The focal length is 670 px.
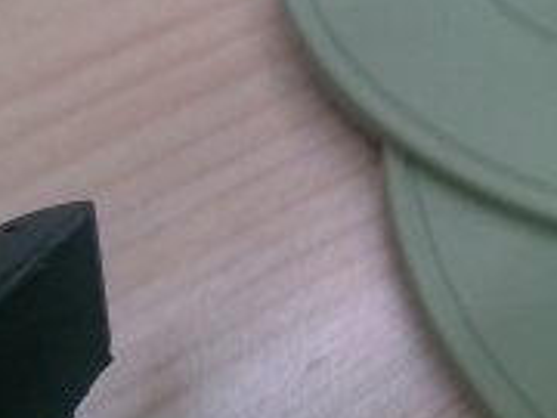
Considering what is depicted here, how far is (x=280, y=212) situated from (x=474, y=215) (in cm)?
4.1

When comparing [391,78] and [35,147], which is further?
[35,147]

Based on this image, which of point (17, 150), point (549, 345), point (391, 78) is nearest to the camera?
point (549, 345)

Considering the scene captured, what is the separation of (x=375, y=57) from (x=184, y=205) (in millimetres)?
48

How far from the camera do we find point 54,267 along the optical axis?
0.08 meters

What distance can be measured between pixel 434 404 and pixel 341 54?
0.07m

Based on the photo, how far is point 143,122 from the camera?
14.6cm

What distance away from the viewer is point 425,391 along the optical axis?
118 millimetres

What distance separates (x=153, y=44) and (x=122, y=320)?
0.07m

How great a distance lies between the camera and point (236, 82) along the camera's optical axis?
15.1 cm

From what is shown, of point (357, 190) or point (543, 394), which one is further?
point (357, 190)

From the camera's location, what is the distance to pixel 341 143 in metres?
0.14

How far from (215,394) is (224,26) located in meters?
0.08

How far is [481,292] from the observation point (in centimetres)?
10.4

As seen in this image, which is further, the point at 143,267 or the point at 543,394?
the point at 143,267

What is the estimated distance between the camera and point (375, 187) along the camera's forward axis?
137mm

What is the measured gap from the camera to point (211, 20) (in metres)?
0.16

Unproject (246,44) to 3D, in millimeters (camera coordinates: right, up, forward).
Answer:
(-7, 38, 155)

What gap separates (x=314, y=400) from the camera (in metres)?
0.12

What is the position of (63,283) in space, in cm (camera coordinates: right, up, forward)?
(-2.4, -0.8, 7.9)

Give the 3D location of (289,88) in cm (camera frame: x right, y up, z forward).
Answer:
(0.3, 2.7, 14.9)

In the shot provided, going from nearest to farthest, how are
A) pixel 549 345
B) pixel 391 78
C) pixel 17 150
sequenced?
pixel 549 345
pixel 391 78
pixel 17 150
